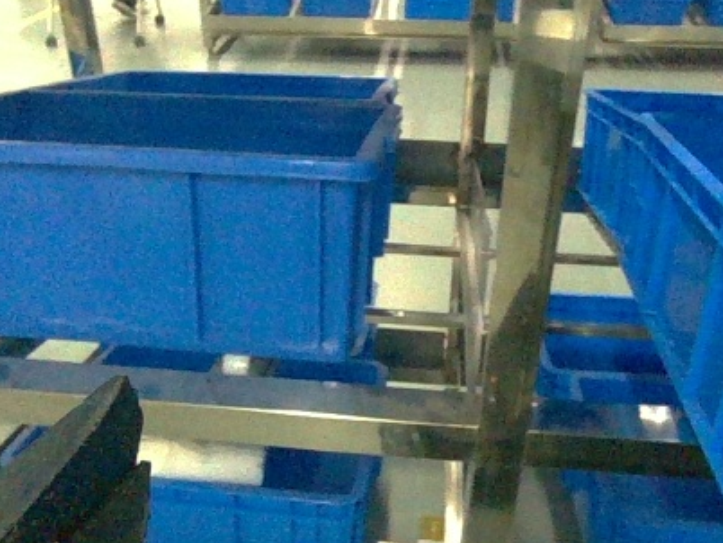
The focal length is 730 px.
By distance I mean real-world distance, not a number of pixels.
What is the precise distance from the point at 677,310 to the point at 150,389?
433mm

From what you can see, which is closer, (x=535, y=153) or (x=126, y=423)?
(x=126, y=423)

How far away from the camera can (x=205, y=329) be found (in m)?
0.599

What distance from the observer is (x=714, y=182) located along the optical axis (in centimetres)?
51.4

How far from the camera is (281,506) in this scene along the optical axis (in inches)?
31.92

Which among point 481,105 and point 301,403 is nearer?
point 301,403

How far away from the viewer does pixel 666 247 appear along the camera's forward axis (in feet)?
2.093

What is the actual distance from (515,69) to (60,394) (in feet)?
1.380

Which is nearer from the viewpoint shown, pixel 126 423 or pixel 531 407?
pixel 126 423

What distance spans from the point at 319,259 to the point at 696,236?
0.291 metres

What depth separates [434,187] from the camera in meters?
1.214

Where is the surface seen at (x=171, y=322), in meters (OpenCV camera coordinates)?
(-0.155, 0.041, 0.600)

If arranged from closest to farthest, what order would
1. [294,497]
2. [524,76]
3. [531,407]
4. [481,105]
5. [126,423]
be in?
[126,423], [524,76], [531,407], [294,497], [481,105]

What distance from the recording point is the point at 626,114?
88.5 cm

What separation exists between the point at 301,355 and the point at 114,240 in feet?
0.570

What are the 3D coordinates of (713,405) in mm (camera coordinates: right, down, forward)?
(239, 91, 491)

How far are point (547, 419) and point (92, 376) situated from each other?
36.1 cm

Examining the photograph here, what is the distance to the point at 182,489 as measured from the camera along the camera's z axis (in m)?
0.816

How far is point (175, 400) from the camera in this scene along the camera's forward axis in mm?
565

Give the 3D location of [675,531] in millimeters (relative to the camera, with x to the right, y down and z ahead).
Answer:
(327, 271, 758)

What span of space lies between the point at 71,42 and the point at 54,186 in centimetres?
70.4

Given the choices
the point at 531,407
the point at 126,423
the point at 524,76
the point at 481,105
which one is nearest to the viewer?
the point at 126,423

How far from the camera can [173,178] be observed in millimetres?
545
